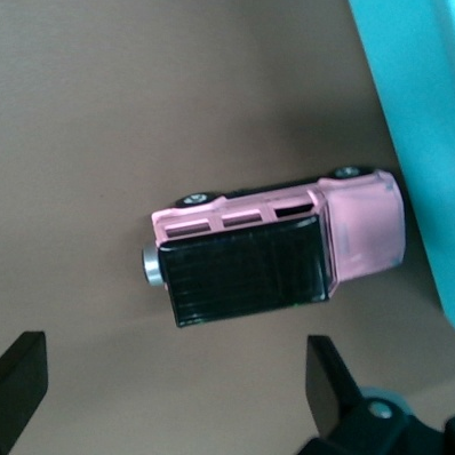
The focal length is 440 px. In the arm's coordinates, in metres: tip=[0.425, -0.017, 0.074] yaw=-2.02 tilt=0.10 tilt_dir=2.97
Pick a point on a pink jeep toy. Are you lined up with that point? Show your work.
Pink jeep toy: at (269, 248)
Where the gripper would land: (181, 315)
Gap right in the image ~ 0.036 m
Gap up in the image ~ 0.029 m
Image right, in the arm's axes = (cos(yaw), sin(yaw)) = (cos(-2.02), sin(-2.02)) = (-0.434, -0.901)
Image up, in the arm's axes = (-sin(yaw), cos(yaw)) = (0.901, -0.434)
Move = gap right * image right + gap up * image up = 0.036 * (-0.434, -0.901) + 0.029 * (0.901, -0.434) = (0.011, -0.045) m
Goal = tip + move = (0.425, -0.017) + (0.011, -0.045) = (0.436, -0.062) m
Distance to move = sqrt(0.011**2 + (-0.045)**2) = 0.046 m
Lined up (within 0.02 m)? 0.046 >= 0.02, so no
